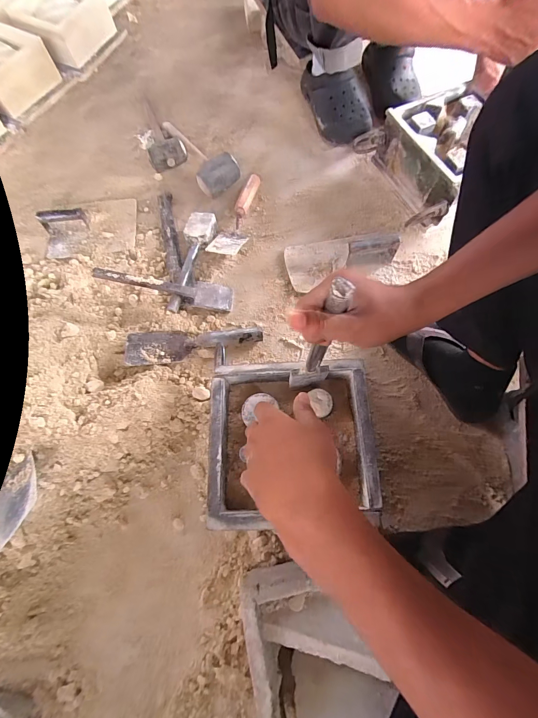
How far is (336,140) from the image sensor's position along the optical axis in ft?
2.625

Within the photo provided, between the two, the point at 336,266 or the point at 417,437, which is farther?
the point at 336,266

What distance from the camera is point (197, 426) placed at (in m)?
0.607

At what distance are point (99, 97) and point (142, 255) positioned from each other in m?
0.537

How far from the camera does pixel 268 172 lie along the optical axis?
0.808 m

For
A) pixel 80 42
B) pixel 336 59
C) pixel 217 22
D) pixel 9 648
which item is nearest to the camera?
pixel 9 648

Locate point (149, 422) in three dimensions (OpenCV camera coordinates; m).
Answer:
(-0.216, 0.115, 0.581)

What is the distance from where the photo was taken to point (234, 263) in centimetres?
72.9

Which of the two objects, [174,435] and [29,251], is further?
[29,251]

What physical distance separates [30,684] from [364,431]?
618mm

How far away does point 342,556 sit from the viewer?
0.633ft

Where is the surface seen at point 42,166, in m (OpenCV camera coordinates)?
(-0.571, -0.485, 0.808)

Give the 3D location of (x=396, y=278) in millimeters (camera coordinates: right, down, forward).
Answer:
(274, -172, 691)

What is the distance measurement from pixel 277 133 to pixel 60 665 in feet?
3.808

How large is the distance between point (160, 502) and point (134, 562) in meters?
0.099

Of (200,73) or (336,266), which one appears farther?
(200,73)

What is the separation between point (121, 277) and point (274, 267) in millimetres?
317

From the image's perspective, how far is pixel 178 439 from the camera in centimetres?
60.4

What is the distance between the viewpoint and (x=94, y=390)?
1.974ft

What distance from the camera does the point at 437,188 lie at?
0.659 m

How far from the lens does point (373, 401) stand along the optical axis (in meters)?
0.617

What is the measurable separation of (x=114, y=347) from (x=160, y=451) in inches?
9.12

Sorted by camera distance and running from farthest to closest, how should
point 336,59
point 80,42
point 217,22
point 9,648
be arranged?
point 217,22 → point 80,42 → point 336,59 → point 9,648
